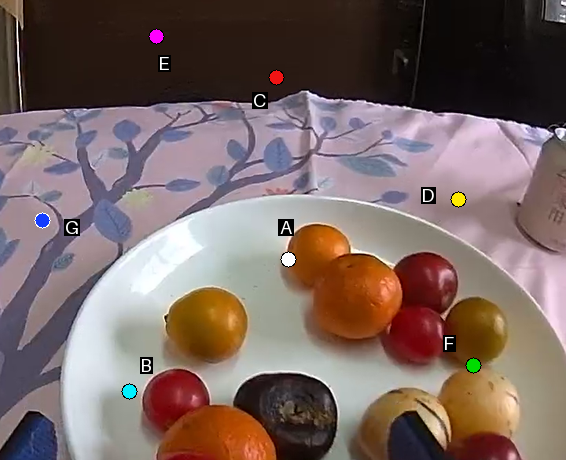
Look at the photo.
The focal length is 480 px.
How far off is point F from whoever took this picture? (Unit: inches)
approx. 9.6 inches
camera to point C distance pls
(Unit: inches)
approx. 40.7 inches
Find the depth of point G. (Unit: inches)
approx. 12.6 inches
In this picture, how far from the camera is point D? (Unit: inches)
approx. 15.9 inches
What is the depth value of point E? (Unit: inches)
approx. 37.4 inches
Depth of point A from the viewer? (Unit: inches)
approx. 11.1 inches
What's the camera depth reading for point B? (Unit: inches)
approx. 8.2 inches
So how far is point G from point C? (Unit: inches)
approx. 31.6 inches
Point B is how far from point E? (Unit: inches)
approx. 35.8 inches
